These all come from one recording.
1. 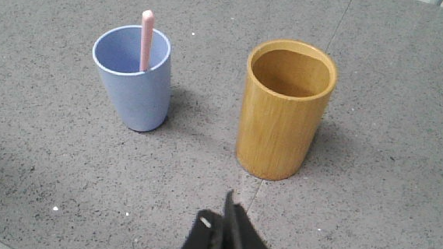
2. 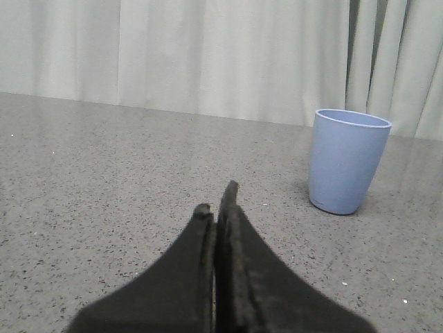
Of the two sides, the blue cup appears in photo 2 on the right.
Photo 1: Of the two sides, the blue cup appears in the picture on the left.
